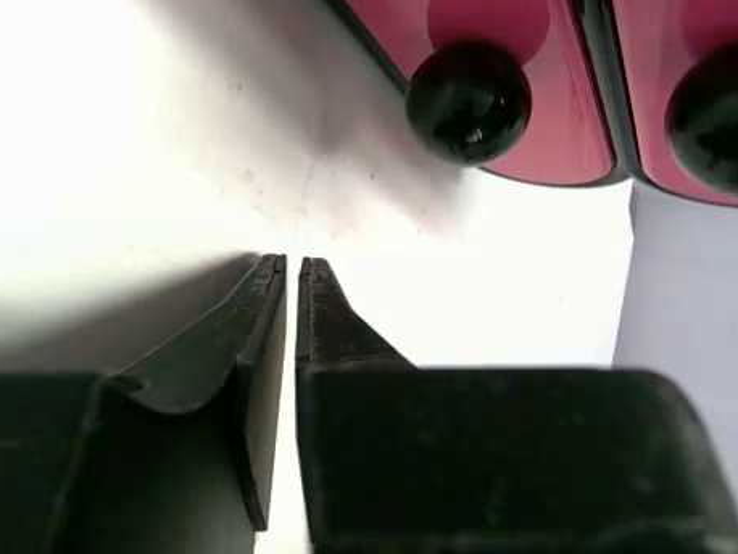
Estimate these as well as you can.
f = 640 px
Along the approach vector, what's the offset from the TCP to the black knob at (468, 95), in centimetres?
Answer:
2.5
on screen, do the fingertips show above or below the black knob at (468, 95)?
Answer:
below
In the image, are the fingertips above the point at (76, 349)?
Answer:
yes
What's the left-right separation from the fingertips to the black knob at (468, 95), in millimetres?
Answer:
39 right
